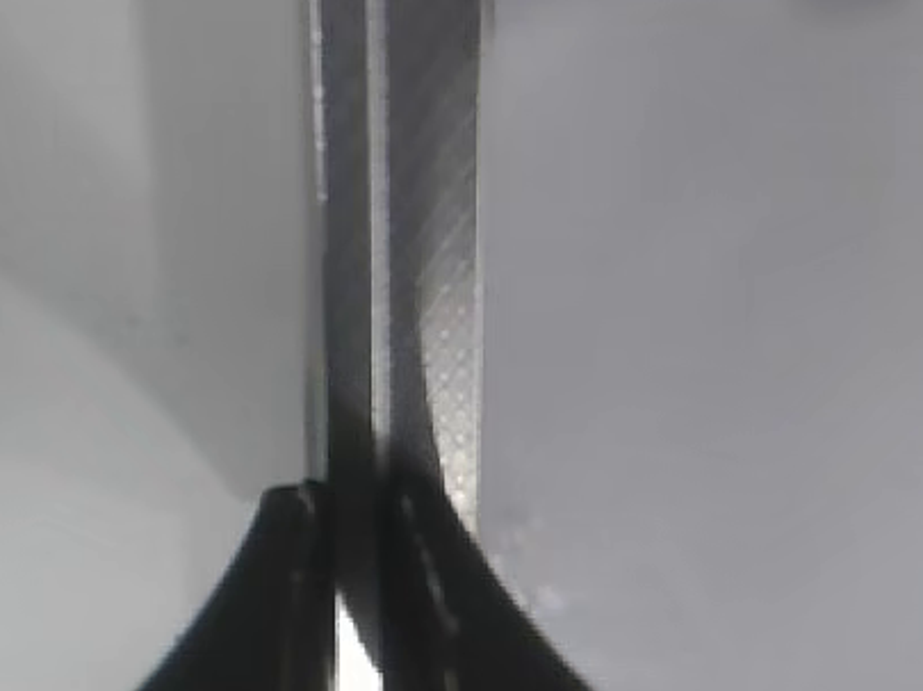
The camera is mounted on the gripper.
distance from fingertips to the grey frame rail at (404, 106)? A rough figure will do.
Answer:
5 cm.
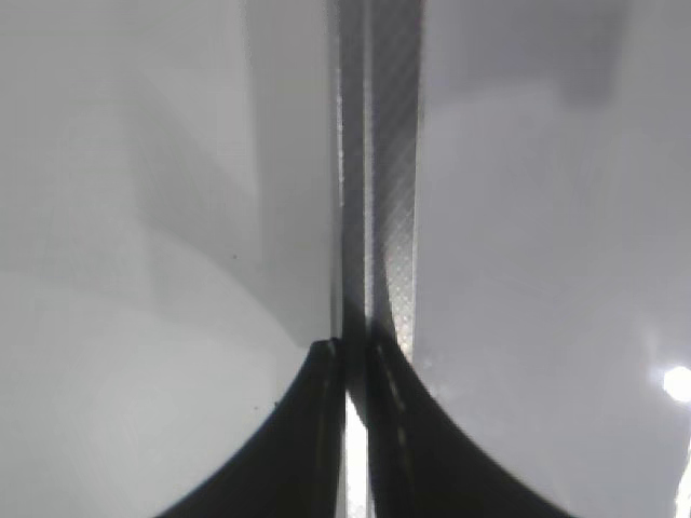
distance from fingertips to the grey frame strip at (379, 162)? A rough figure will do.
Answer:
5 cm.
